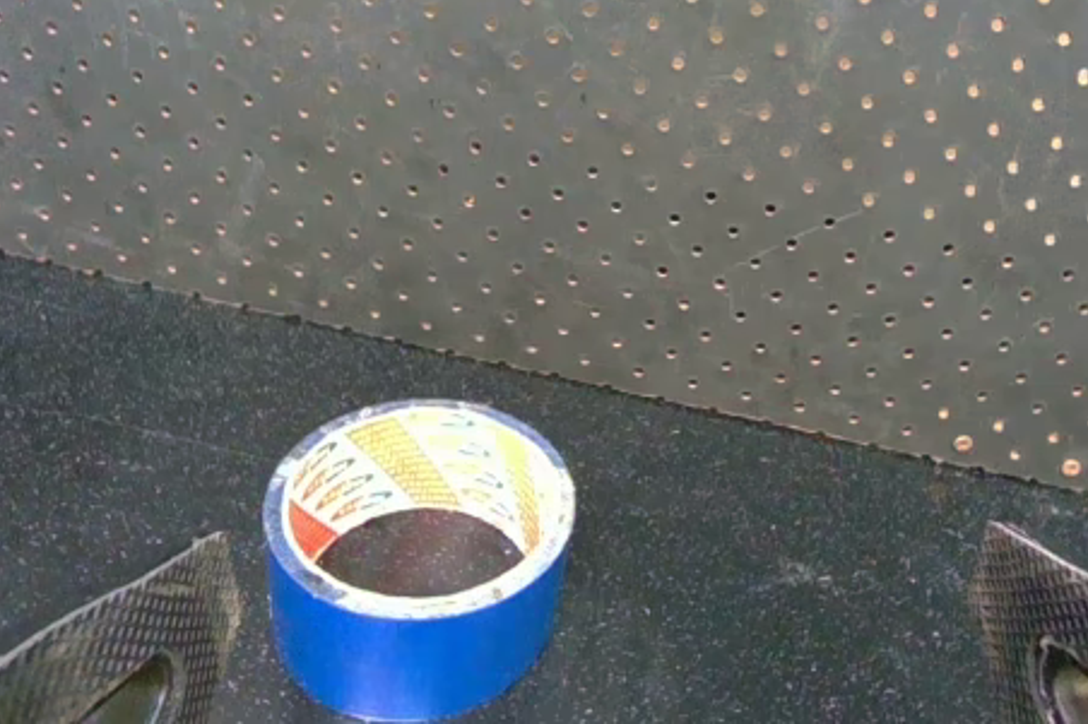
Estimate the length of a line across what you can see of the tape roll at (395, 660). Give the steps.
Real span ≈ 8.0 cm
Edge pixels: (270, 561), (564, 561)
Apparent span = 564 − 270 = 294 px
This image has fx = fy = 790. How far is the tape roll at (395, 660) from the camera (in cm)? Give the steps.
Distance from the camera = focal length × real span ÷ apparent span = 790 × 8.0 ÷ 294 = 21.5 cm
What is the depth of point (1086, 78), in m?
0.294
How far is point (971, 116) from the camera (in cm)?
30.6
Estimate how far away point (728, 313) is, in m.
0.354
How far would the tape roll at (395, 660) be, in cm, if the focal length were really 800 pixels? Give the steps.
Distance from the camera = focal length × real span ÷ apparent span = 800 × 8.0 ÷ 294 = 21.8 cm
